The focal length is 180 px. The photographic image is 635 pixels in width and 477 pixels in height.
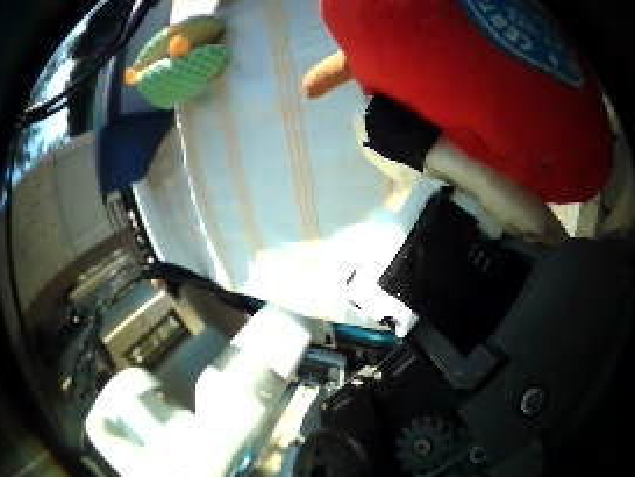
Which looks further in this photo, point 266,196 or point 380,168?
point 266,196

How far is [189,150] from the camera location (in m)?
0.154

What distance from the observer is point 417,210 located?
9.6cm

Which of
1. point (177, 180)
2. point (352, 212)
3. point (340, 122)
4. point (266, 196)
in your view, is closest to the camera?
point (340, 122)

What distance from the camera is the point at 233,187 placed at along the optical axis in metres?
0.149

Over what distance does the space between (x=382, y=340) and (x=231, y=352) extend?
0.232m

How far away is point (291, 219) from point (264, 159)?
0.052 metres

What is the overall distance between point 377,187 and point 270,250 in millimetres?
111

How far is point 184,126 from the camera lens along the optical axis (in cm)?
14.2

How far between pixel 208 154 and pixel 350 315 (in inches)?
8.25

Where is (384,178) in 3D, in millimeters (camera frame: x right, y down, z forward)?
(39, -35, 96)

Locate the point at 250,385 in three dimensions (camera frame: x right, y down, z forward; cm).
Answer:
(-7.4, 16.2, 15.0)

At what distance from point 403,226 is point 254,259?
5.79 inches

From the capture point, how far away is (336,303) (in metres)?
0.161

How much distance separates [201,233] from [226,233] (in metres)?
0.062

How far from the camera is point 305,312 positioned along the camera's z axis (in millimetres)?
189

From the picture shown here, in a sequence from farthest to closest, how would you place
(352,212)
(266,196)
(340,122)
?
(266,196), (352,212), (340,122)

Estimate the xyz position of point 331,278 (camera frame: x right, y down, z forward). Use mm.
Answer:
(12, 34, 148)

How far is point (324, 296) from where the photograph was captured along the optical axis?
0.163 m

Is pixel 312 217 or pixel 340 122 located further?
pixel 312 217

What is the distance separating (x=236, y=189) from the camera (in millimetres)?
149

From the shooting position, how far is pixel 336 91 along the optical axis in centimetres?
8.3
